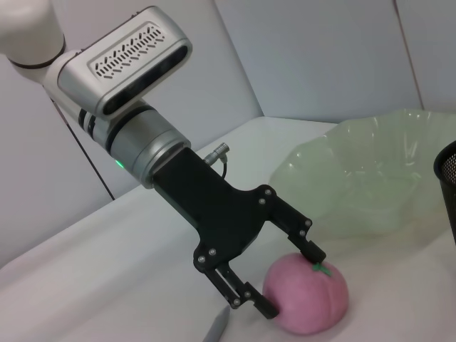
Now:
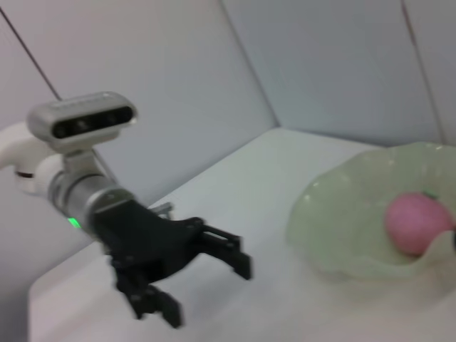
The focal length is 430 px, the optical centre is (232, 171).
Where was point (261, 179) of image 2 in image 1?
[243, 162]
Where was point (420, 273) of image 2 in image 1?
[402, 229]
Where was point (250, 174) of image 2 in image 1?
[232, 158]
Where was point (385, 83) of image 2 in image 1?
[366, 57]
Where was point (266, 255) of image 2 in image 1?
hidden
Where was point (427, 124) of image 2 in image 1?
[408, 96]
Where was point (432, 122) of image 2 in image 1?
[412, 94]
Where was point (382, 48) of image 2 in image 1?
[364, 20]
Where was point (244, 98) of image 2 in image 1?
[227, 86]
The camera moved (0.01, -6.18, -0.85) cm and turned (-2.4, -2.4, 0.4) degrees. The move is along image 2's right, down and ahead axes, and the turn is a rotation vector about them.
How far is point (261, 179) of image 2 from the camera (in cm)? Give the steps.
Match in image 1: (243, 162)
Lens distortion: small
Corrected for the turn = (243, 162) rotated by (2.4, 2.4, -0.4) degrees = (261, 144)
Disparity in y = 144 - 179 = -35 px
Pixels from centre = 144 - 171 = -27 px
Depth = (focal length * move down - pixels from centre * move ahead) / disparity = (430 * (-6.18) - (-27) * (-0.85)) / (-35) = (-2657.4 - 22.95) / (-35) = -2680.35 / (-35) = 76.6 cm
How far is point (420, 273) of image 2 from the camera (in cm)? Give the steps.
Match in image 1: (402, 229)
Lens distortion: small
Corrected for the turn = (402, 229) rotated by (2.4, 2.4, -0.4) degrees = (423, 210)
Disparity in y = 210 - 273 = -63 px
Pixels from centre = 210 - 171 = 39 px
Depth = (focal length * move down - pixels from centre * move ahead) / disparity = (430 * (-6.18) - 39 * (-0.85)) / (-63) = (-2657.4 - (-33.15)) / (-63) = -2624.25 / (-63) = 41.7 cm
